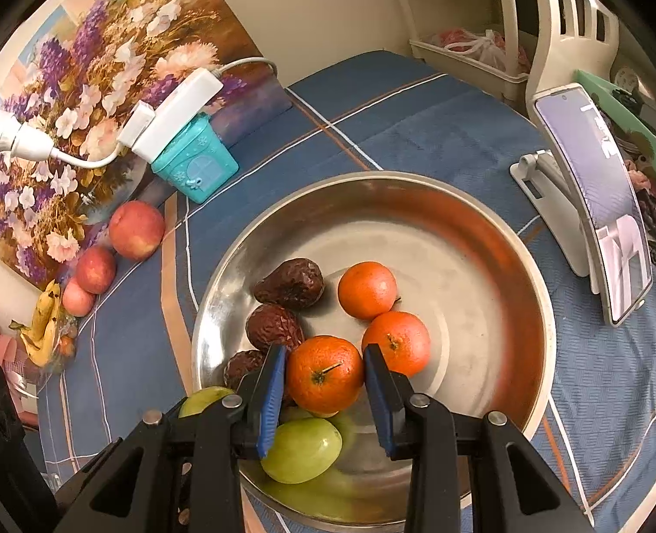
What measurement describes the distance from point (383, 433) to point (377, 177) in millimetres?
152

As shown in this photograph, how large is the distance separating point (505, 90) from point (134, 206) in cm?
48.8

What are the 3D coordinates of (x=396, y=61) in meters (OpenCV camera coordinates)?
(0.102, -0.304, 0.297)

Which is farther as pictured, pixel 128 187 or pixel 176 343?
pixel 128 187

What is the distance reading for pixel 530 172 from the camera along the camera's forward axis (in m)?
0.16

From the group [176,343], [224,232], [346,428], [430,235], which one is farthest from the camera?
[224,232]

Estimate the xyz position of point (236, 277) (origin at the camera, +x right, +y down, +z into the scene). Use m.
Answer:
(-0.068, 0.007, 0.188)

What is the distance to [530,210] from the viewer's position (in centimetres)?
15.5

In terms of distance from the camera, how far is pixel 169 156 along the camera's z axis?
0.713ft

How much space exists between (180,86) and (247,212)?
165 mm

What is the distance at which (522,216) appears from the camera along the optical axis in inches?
6.14

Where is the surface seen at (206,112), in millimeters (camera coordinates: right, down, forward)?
(-150, -197, 269)

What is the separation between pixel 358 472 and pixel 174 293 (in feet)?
0.73

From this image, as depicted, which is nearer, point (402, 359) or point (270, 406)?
point (270, 406)

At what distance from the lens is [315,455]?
0.11 m

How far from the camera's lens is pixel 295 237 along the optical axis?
0.20 metres

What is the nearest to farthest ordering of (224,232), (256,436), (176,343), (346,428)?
(256,436)
(346,428)
(176,343)
(224,232)

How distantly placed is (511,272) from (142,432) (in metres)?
0.18

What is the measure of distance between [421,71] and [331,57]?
154 mm

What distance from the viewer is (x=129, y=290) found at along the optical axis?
26.8cm

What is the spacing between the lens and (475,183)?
179 millimetres

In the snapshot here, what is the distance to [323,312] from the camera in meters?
0.18

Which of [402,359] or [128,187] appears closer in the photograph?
[402,359]
